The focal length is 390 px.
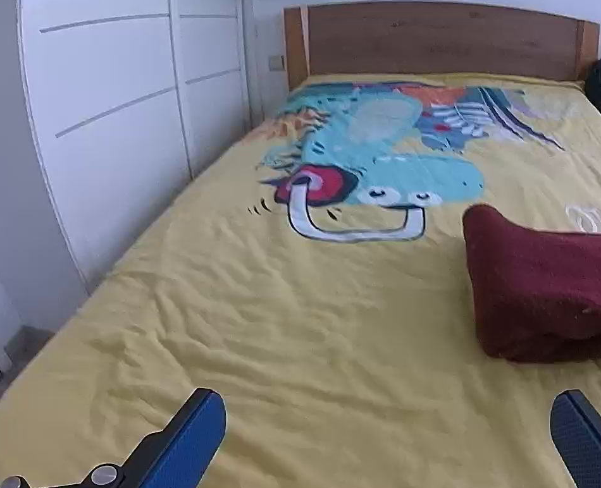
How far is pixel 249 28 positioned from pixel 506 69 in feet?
4.416

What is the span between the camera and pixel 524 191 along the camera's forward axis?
695 mm

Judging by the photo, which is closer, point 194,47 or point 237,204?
point 237,204

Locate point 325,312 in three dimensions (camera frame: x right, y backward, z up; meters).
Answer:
(0.029, -0.467, -0.083)

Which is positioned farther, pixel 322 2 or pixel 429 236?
pixel 322 2

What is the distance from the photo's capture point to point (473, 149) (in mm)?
963

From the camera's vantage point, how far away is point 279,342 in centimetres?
43.5

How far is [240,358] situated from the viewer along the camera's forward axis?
1.386ft

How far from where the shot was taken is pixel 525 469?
0.809 feet

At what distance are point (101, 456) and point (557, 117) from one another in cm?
159.5

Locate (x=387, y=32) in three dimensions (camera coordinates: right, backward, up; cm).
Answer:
(36.6, -165.2, 103.1)

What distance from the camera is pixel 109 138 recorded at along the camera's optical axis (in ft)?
3.477

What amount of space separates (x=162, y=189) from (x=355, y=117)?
2.405 ft

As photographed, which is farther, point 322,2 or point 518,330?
point 322,2

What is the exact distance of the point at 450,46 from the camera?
5.195 ft

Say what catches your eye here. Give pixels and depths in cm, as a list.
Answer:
- yellow bedspread (356, 358): 39.4 cm
- dark red knitted garment (569, 286): 32.8 cm
- wooden headboard (438, 40): 159.0 cm

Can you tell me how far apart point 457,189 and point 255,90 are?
63.84 inches

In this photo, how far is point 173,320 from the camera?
49.9 cm
